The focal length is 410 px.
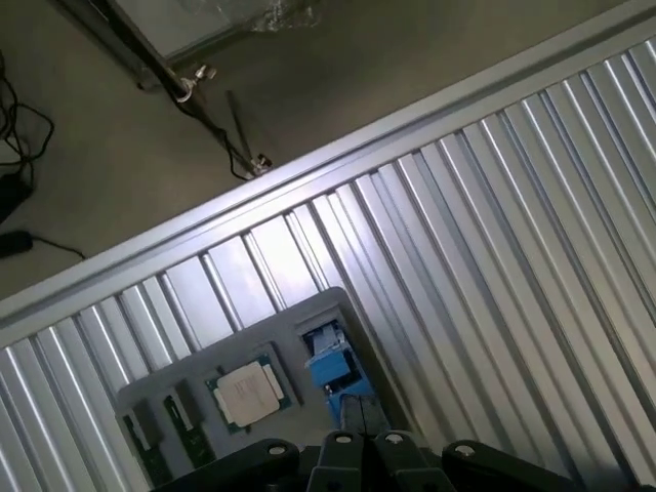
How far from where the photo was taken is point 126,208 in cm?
118.7

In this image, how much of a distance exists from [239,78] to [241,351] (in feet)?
3.50

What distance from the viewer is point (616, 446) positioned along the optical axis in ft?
1.07

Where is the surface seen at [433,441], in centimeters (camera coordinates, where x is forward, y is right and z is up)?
(32.7, 8.6, -15.6)

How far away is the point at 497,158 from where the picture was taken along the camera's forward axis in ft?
1.12

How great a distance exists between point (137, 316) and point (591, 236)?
0.39 metres

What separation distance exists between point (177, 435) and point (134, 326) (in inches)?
3.87

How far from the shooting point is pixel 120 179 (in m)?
1.19

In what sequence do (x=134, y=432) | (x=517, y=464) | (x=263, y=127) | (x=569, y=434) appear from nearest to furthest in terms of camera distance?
1. (x=517, y=464)
2. (x=134, y=432)
3. (x=569, y=434)
4. (x=263, y=127)

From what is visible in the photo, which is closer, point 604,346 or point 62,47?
point 604,346

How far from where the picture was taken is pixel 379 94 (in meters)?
1.18

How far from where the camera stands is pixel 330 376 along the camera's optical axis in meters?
0.17

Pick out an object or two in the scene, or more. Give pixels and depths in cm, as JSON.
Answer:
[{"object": "disk", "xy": [330, 364], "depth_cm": 17.4}, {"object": "chip", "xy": [246, 395], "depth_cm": 30.9}]

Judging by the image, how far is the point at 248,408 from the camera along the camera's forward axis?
0.31 meters

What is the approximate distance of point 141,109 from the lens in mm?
1203

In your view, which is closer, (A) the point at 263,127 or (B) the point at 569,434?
(B) the point at 569,434

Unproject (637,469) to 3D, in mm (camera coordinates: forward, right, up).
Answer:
(324, 251, -178)

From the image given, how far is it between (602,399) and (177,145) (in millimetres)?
1178
